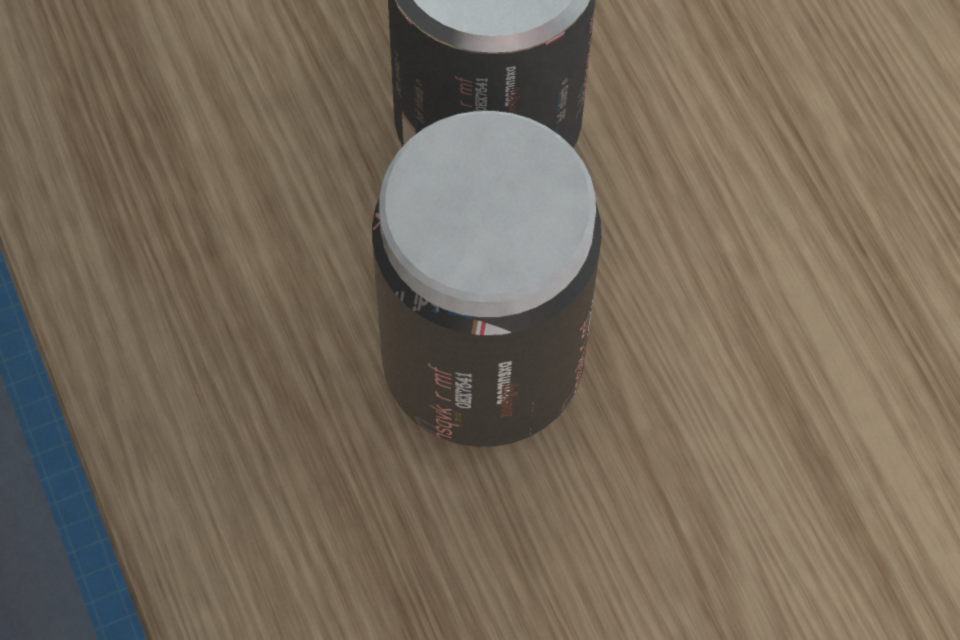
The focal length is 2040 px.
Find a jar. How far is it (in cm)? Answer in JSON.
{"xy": [485, 276], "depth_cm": 63.7}
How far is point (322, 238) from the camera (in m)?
0.780
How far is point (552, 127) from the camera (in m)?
0.753
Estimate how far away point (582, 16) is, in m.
0.702
